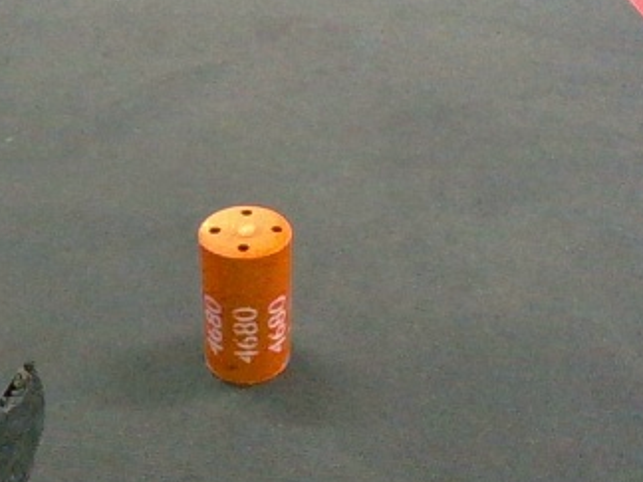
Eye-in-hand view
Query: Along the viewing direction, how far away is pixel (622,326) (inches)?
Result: 18
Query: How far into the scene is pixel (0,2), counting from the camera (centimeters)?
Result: 92
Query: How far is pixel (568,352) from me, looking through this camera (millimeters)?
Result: 428
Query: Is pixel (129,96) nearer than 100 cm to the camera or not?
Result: Yes
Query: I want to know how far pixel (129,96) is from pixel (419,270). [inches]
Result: 14
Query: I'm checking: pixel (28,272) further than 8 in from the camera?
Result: Yes
